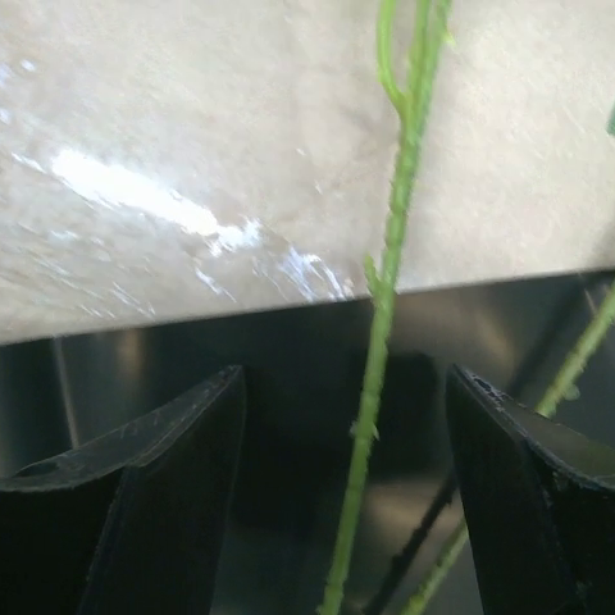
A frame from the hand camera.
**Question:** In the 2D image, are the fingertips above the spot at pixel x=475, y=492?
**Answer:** yes

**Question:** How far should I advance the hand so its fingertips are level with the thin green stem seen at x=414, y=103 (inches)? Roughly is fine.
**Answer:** 2 inches

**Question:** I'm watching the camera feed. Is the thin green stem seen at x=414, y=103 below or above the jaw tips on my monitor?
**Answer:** above

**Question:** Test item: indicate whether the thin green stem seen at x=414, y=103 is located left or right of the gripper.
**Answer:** right

